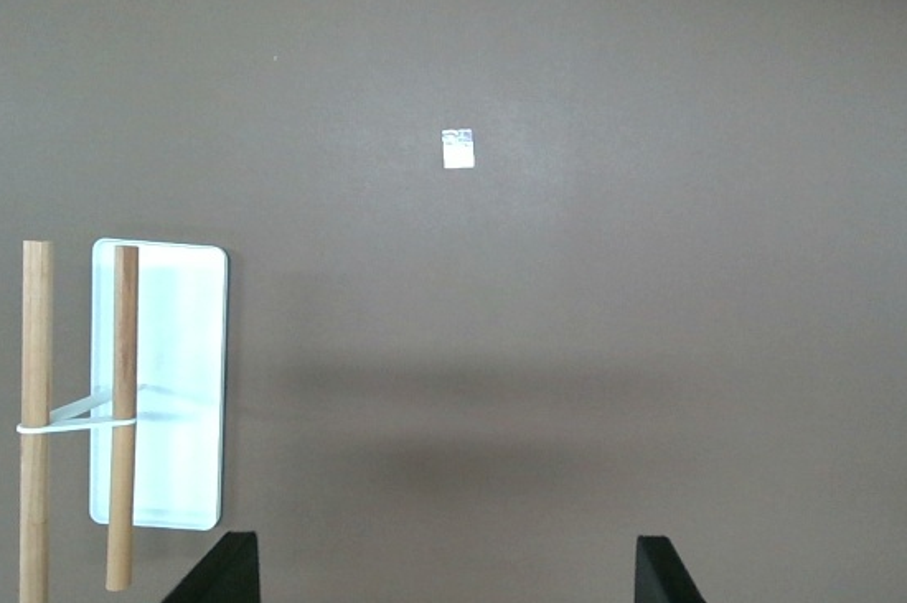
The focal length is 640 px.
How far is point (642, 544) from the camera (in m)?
0.145
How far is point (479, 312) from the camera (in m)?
0.536
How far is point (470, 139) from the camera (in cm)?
52.2
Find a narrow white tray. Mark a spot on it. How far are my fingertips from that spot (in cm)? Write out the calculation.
Where the fingertips would meet: at (449, 548), depth ~ 16.4 cm
Narrow white tray: at (182, 275), depth ~ 52.1 cm
Forward = object depth - fingertip depth = 52.1 - 16.4 = 35.7 cm
Right of the fingertips ~ -24.2 cm
Down from the fingertips ~ -8.8 cm
Total distance = sqrt(forward**2 + right**2 + down**2) = sqrt(35.7**2 + (-24.2)**2 + (-8.8)**2) = 44.0 cm
